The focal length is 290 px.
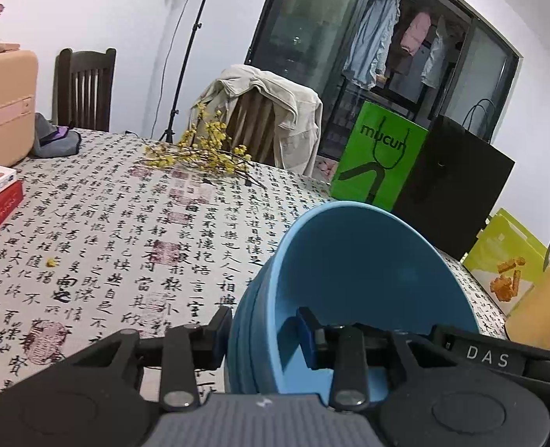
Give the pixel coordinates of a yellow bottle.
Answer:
(541, 301)

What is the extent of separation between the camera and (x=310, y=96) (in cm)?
134.4

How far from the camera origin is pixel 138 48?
1.336 metres

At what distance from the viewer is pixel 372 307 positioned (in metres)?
0.191

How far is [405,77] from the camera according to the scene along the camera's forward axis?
3.438m

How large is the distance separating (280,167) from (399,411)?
4.713ft

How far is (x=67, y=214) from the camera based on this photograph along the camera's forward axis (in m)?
0.382

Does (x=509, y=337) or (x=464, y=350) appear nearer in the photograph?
(x=464, y=350)

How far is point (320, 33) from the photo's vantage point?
189.0 cm

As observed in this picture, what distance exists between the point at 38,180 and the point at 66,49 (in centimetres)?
56.7

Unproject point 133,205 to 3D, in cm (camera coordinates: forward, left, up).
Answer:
(46.4, 24.3, 3.4)

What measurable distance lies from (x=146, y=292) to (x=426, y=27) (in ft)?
10.756

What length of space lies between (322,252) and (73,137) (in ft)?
2.414

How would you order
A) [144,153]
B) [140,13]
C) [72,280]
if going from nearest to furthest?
[72,280] < [144,153] < [140,13]

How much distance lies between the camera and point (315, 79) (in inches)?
82.01

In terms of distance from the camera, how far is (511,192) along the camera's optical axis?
237.3 centimetres

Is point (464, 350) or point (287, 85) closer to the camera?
point (464, 350)

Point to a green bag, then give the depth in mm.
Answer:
[378,157], 734 mm

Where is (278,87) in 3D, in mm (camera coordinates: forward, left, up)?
(1311, -20, 657)
